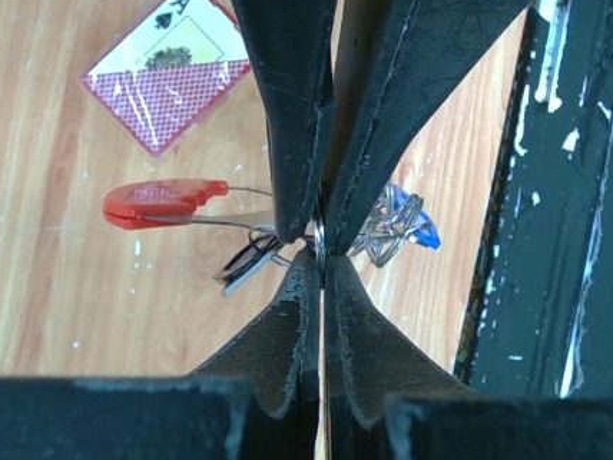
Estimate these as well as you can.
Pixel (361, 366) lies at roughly 0.084 meters from the camera.
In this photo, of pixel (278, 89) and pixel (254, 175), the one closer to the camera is pixel (278, 89).
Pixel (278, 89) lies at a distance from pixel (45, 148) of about 0.324 meters.
